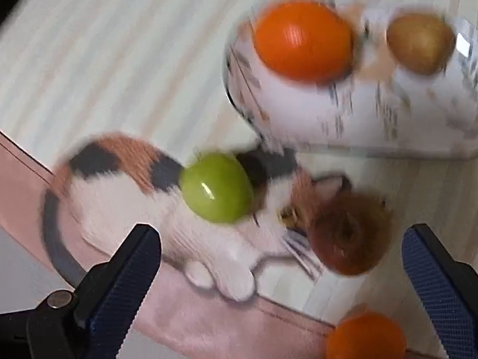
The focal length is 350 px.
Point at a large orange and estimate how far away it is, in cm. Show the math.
Location: (300, 37)
Opposite edges: (254, 30), (353, 50)
Apparent size = √((353 - 254)² + (50 - 30)²) = 101 px
Actual size ≈ 8.1 cm
Distance = focal length · actual size / apparent size = 350 · 8.1 / 101 = 28.1 cm
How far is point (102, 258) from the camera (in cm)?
27.3
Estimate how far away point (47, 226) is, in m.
0.281
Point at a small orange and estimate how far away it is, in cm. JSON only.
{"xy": [366, 345], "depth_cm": 21.3}
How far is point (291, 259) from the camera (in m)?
0.276
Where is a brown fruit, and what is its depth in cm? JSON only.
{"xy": [419, 39], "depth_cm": 27.4}
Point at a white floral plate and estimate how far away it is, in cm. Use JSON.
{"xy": [382, 111], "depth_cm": 31.0}
